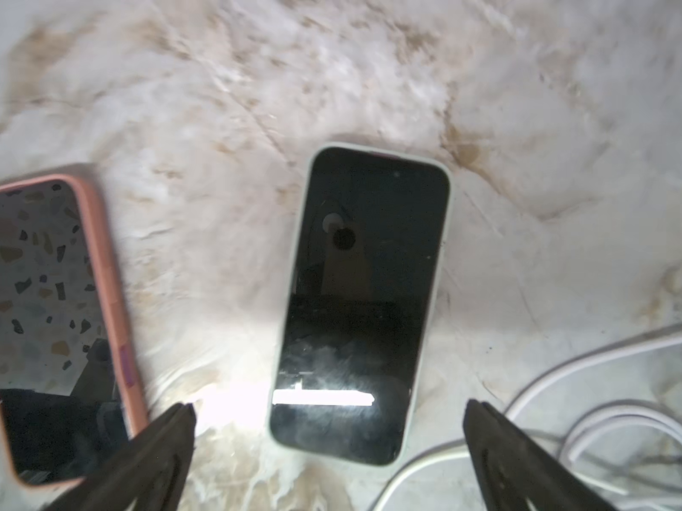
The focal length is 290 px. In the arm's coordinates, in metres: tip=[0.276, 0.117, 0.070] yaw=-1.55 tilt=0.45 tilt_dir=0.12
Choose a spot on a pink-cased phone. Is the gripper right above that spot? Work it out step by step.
Pink-cased phone: at (101, 270)
Where the gripper would land: (339, 360)
Offset right in the image ~ -0.119 m
Offset up in the image ~ 0.041 m
Image right, in the arm's axes = (cos(yaw), sin(yaw)) = (cos(-1.55), sin(-1.55)) = (0.021, -1.000)
Image up, in the arm's axes = (-sin(yaw), cos(yaw)) = (1.000, 0.021)
Move = offset right * image right + offset up * image up = -0.119 * (0.021, -1.000) + 0.041 * (1.000, 0.021) = (0.039, 0.120) m
Target = tip + move = (0.276, 0.117) + (0.039, 0.120) = (0.315, 0.237) m
Length of the move = sqrt(0.039**2 + 0.120**2) = 0.126 m
Lined up (within 0.02 m)? 0.126 >= 0.02, so no
